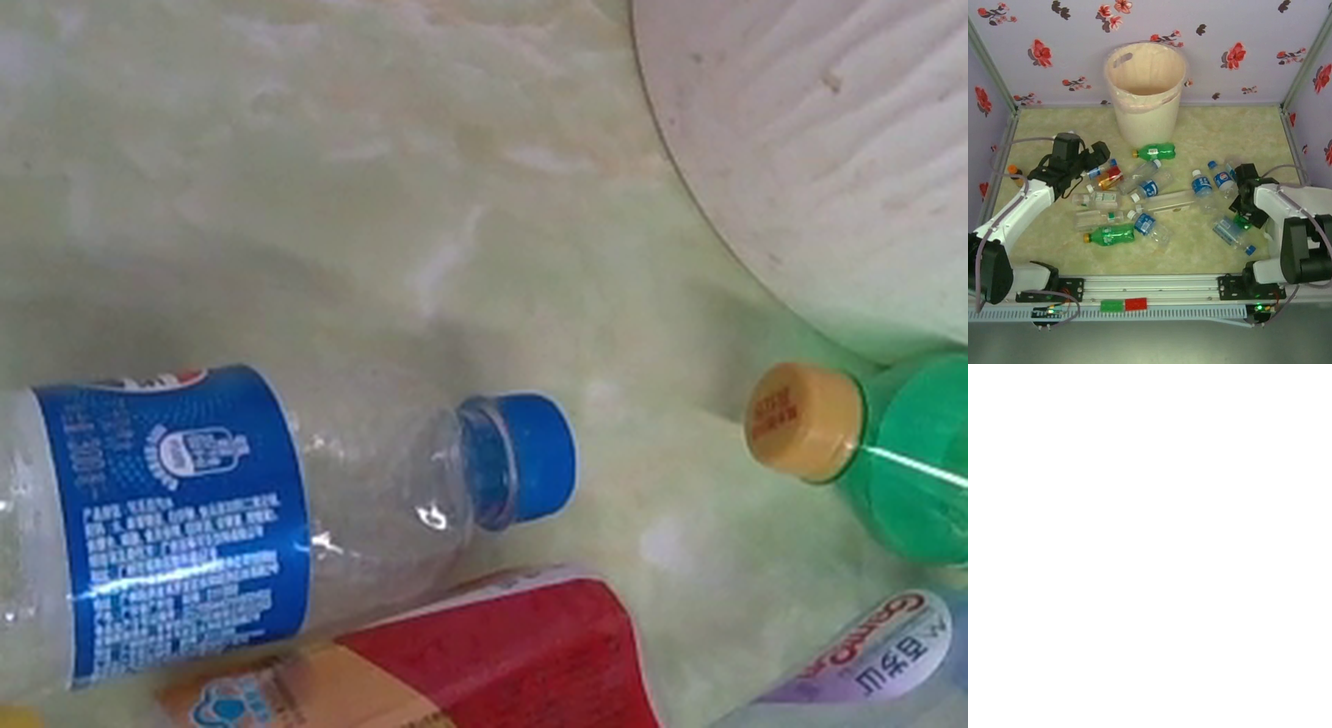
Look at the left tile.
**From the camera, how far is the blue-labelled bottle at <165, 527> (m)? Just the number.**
0.19

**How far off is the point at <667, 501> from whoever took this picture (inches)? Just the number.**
12

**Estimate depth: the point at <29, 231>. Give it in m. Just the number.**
0.25

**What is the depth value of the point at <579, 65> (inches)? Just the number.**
13

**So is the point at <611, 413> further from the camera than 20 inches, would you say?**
no

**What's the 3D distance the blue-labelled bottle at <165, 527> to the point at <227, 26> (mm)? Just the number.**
148

